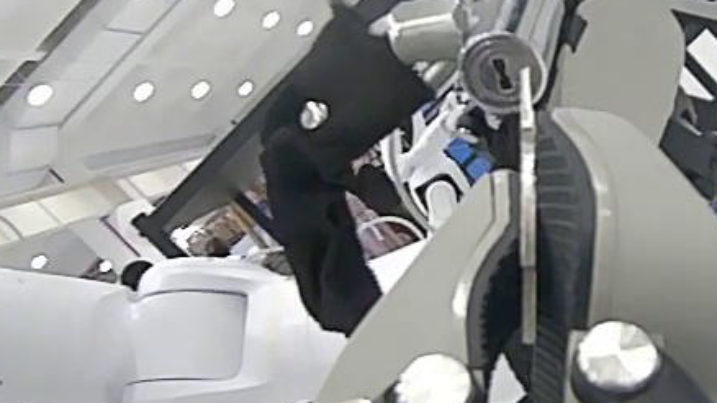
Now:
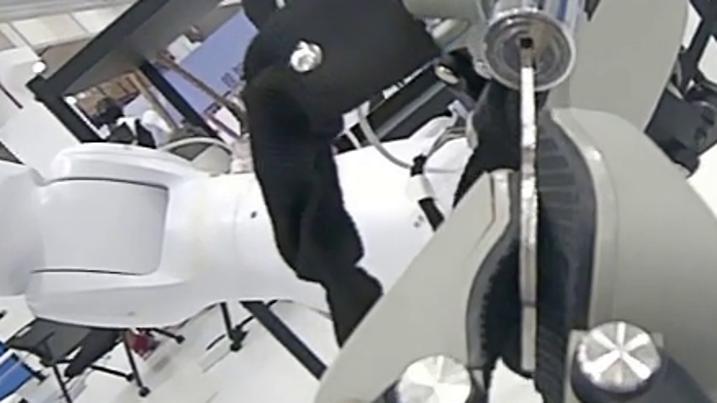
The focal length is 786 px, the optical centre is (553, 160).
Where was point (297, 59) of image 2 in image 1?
[305, 118]
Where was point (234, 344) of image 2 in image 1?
out of view
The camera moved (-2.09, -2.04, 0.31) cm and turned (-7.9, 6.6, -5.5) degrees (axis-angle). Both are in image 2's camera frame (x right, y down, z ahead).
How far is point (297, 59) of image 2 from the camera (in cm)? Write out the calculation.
In image 1: (305, 118)
Lens distortion: small
With the camera's turn undone = (305, 118) rotated by (7.9, -6.6, 5.5) degrees = (206, -26)
Disparity in x = 206 - 297 = -91 px
Pixels from centre = 206 - 553 = -347 px
Depth = (focal length * move right - pixels from centre * move ahead) / disparity = (786 * (-2.09) - (-347) * 0.31) / (-91) = (-1642.74 - (-107.57)) / (-91) = -1535.17 / (-91) = 16.9 cm
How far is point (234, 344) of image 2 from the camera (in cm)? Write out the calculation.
In image 1: out of view, so can't triangulate
Depth ≈ 381.7 cm
